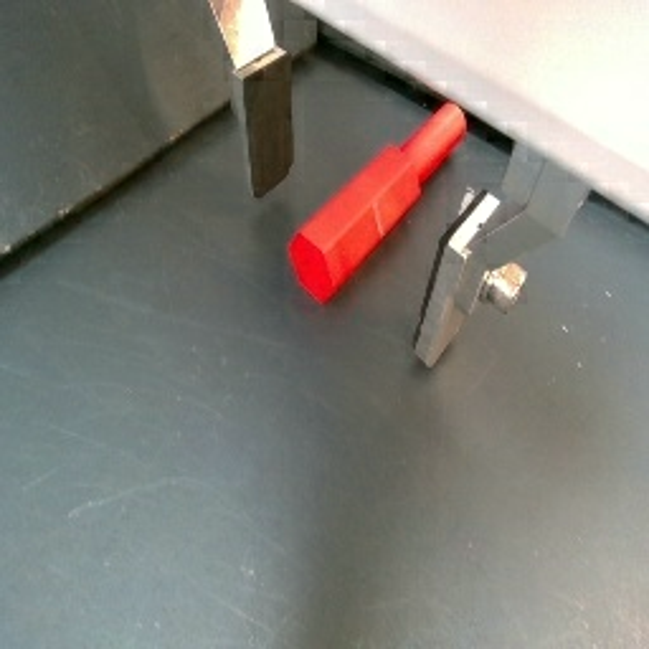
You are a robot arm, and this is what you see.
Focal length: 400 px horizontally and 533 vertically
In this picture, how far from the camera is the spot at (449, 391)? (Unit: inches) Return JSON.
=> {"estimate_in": 5.1}
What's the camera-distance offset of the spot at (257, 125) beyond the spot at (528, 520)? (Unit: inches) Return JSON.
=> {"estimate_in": 1.5}
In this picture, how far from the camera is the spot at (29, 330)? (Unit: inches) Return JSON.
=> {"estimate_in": 5.5}
